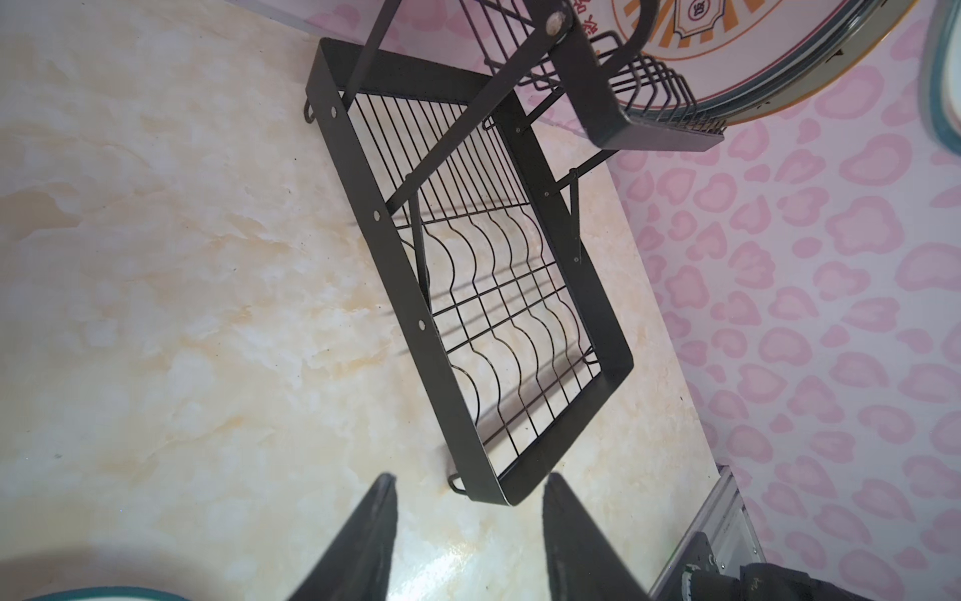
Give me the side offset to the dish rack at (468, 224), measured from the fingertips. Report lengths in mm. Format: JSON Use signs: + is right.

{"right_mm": 7}

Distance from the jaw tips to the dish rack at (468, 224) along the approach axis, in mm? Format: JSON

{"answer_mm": 363}

